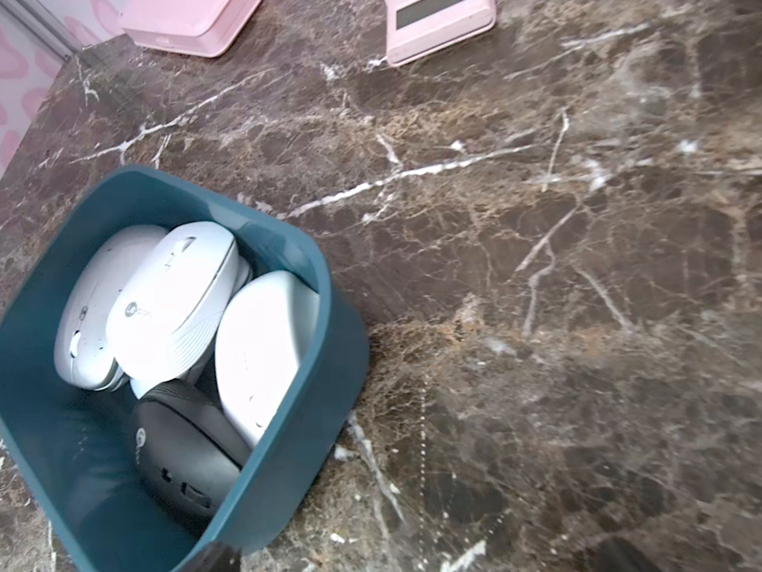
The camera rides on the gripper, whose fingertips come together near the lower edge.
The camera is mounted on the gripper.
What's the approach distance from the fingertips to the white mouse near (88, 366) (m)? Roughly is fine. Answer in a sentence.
Looking down the gripper's axis, the fingertips are behind the white mouse near (88, 366) by 0.15 metres.
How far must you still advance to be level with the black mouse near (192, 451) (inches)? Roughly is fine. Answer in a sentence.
The gripper's remaining advance to be level with the black mouse near (192, 451) is 4 inches.
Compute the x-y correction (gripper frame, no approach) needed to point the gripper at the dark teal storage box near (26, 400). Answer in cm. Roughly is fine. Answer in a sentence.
The sideways and vertical offset from the gripper's axis to the dark teal storage box near (26, 400) is 24 centimetres to the left and 5 centimetres down.
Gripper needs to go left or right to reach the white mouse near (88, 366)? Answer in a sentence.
With the gripper as reference, the white mouse near (88, 366) sits to the left.
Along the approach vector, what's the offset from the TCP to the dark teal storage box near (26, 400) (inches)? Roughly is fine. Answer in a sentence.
To be level with the dark teal storage box near (26, 400), the gripper must still advance 5 inches.
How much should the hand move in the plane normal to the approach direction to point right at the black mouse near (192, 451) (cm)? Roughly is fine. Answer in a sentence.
In the end effector's frame, pointing the fingers straight at the black mouse near (192, 451) calls for a shift of 11 centimetres to the left and 5 centimetres down.
